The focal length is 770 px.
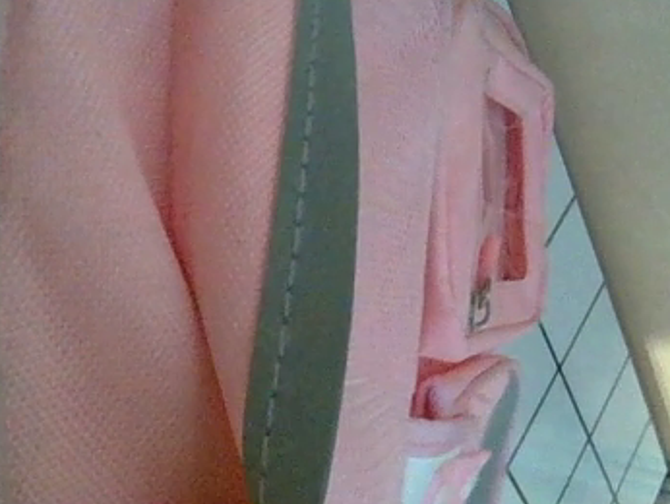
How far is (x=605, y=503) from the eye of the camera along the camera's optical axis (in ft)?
2.41

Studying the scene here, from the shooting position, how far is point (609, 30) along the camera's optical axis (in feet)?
1.78

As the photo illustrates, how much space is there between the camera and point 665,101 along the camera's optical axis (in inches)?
22.09

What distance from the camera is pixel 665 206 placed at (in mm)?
629

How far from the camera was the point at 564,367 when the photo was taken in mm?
645

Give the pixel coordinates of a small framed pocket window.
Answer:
[506, 185]

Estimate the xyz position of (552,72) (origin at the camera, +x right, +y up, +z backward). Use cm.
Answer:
(16.0, 13.2, -58.7)

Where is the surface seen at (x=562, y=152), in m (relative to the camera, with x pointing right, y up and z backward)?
(0.182, 0.080, -0.637)

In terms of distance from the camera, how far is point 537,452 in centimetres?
62.4

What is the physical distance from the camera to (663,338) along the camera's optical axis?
2.444ft

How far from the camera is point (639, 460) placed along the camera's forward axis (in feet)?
2.59
